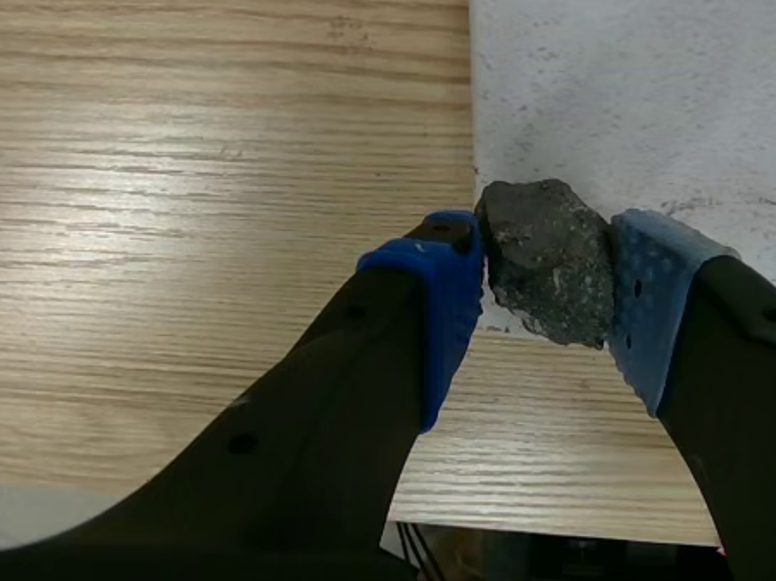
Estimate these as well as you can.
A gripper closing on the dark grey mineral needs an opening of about 22 mm.
